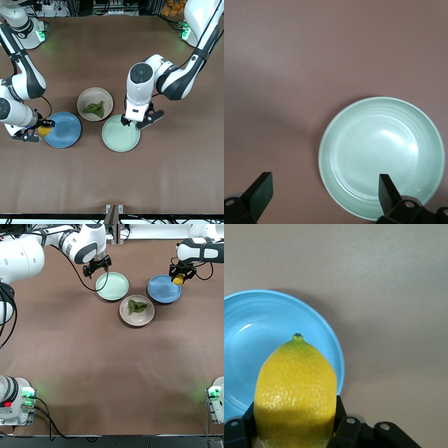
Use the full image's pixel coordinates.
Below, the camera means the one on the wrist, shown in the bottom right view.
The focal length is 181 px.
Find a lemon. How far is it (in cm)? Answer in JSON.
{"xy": [295, 395], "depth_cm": 10.5}
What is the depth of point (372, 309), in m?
0.224
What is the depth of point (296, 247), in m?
0.211
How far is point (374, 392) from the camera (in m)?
0.252
